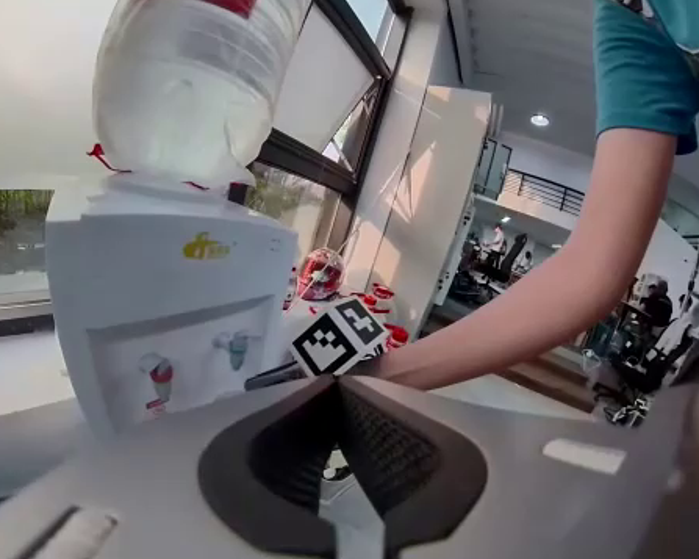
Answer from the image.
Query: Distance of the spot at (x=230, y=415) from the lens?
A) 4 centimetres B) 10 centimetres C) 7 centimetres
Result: C)
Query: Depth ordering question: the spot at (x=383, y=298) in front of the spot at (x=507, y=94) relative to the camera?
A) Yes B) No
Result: A)
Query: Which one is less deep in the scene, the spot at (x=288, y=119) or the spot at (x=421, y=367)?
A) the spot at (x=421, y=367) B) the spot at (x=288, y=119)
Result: A)
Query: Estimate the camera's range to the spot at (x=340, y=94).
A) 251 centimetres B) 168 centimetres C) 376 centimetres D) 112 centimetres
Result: D)
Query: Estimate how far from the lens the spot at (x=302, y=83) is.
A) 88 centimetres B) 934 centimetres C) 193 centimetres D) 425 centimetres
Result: A)
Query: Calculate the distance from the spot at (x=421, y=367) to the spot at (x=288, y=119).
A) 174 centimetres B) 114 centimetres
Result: B)
